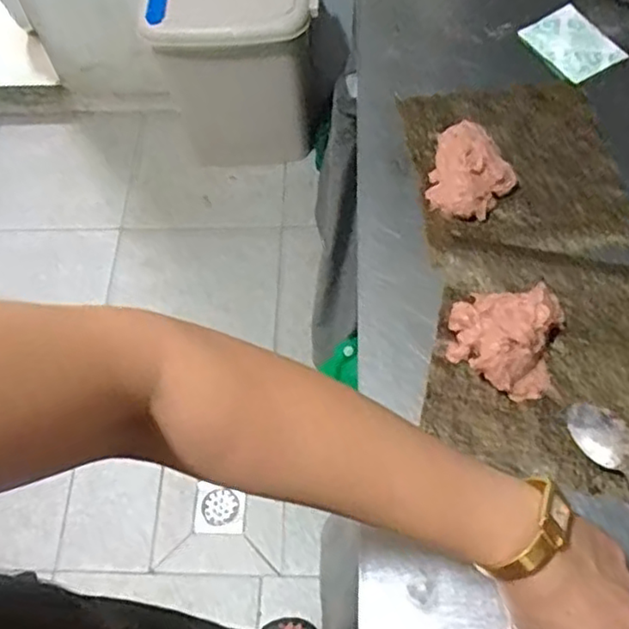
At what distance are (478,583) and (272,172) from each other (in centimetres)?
137.3

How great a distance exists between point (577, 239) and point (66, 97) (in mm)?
1573

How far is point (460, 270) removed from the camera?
0.566 metres

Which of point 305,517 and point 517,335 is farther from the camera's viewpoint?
point 305,517

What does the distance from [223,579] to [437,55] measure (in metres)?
0.982

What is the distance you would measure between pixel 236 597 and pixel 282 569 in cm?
9.6

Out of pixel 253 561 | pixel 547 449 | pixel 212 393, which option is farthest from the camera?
pixel 253 561

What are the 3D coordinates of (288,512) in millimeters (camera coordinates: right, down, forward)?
(-51, 385, 1294)

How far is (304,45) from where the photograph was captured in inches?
62.75

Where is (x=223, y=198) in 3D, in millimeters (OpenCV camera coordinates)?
(-238, -306, 1748)

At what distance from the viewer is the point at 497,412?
51.2cm

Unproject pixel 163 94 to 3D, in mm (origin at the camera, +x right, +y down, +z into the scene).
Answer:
(-403, -589, 1778)

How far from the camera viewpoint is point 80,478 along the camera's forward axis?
1495mm

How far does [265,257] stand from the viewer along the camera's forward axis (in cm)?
150.0

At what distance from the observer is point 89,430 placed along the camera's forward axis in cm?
24.9

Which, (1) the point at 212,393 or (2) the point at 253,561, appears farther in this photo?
(2) the point at 253,561

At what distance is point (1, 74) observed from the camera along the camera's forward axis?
1871 mm

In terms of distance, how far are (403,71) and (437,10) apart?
0.242ft

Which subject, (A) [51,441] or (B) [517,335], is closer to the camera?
(A) [51,441]

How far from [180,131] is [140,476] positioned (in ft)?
3.028

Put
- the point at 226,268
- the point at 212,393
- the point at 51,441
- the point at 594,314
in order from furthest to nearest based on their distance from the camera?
the point at 226,268 → the point at 594,314 → the point at 212,393 → the point at 51,441

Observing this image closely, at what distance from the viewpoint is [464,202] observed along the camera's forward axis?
576 millimetres

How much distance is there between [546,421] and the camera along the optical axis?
0.500m
